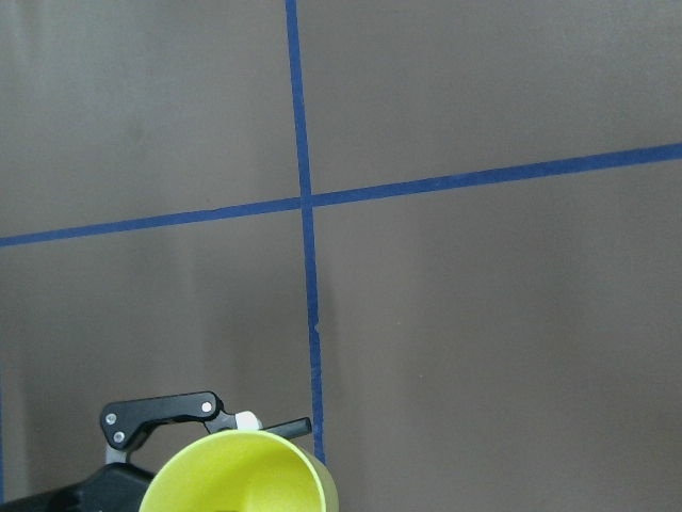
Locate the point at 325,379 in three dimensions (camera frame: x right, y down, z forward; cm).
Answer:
(-1.3, 10.1, 39.7)

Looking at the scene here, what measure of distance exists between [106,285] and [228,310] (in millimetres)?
148

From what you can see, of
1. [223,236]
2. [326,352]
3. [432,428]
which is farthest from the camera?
[223,236]

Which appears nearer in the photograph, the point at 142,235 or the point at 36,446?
the point at 142,235

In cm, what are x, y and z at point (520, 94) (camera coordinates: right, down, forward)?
(12.6, -11.2, 34.4)

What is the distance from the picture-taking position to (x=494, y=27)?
1.154 ft

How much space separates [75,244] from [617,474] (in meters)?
0.517

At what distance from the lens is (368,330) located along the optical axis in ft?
1.258

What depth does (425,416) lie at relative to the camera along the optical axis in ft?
1.197

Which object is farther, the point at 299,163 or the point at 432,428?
the point at 299,163

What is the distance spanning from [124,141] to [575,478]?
1.575 feet

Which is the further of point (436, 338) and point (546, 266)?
point (436, 338)

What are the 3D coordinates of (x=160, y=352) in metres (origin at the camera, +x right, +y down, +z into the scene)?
(-0.170, 0.092, 0.463)

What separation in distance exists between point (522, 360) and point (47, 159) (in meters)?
0.511

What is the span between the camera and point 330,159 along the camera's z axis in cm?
39.9

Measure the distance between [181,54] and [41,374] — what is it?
365 millimetres

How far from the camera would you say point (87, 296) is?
50.1 centimetres

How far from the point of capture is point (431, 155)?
1.206 feet

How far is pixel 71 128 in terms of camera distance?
0.514 metres

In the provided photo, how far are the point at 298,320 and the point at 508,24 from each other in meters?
0.273

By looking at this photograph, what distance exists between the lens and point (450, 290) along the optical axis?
360 mm

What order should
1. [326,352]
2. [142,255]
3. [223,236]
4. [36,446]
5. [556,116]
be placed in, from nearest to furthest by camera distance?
[556,116] < [326,352] < [223,236] < [142,255] < [36,446]

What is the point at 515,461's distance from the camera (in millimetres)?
340
